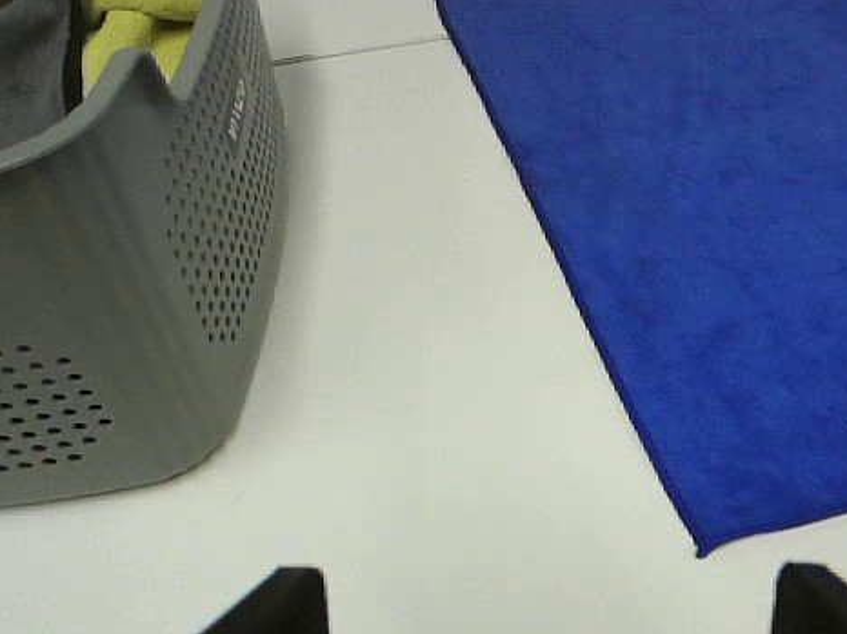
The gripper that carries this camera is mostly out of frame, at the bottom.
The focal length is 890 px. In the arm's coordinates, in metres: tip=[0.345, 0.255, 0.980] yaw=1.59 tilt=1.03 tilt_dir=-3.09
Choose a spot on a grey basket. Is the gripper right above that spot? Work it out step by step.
Grey basket: pixel (128, 227)
Going straight down, the gripper lands: below the image
Error right in the image: about -0.162 m
Error up in the image: about 0.213 m
Image right, in the arm's axes = (cos(yaw), sin(yaw)) = (cos(1.59), sin(1.59)) = (-0.019, 1.000)
Image up, in the arm's axes = (-sin(yaw), cos(yaw)) = (-1.000, -0.019)
Move = error right * image right + error up * image up = -0.162 * (-0.019, 1.000) + 0.213 * (-1.000, -0.019) = (-0.210, -0.166) m
New position = tip + move = (0.345, 0.255) + (-0.210, -0.166) = (0.135, 0.089) m
Distance to move = sqrt((-0.210)^2 + (-0.166)^2) = 0.268 m
Lined up (within 0.02 m)? 0.268 >= 0.02, so no
